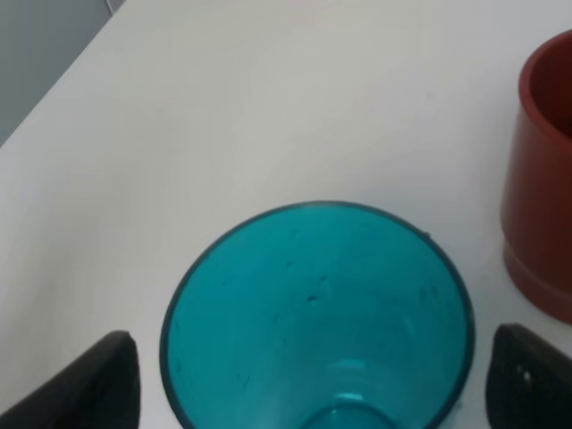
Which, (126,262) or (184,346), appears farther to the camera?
(126,262)

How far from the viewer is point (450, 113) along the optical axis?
0.311 metres

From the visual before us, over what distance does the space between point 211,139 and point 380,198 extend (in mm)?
114

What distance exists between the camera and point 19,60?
474 mm

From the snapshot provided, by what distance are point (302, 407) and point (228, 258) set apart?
6.9 centimetres

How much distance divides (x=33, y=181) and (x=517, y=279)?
10.73 inches

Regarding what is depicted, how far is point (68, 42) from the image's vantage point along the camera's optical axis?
20.31 inches

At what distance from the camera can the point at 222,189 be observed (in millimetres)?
299

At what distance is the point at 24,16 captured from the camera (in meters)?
0.470

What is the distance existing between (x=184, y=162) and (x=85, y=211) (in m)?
0.062

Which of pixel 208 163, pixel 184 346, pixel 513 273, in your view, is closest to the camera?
pixel 184 346

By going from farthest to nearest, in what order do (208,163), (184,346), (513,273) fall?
(208,163) → (513,273) → (184,346)

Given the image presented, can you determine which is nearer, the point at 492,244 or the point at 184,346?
the point at 184,346

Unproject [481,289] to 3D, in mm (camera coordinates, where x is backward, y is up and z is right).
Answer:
(-232, -33, 83)

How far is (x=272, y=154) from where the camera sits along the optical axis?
312 millimetres

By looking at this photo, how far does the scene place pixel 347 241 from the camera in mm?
168

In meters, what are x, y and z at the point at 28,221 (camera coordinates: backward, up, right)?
(-0.307, -0.005, -0.144)

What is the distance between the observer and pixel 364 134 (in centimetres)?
31.1

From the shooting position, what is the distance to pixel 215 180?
1.000 feet

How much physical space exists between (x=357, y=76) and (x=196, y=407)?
0.260m

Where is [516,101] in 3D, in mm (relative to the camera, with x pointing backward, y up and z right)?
(-308, 62, 130)

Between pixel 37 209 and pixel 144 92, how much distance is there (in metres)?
0.113

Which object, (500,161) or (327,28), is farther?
(327,28)
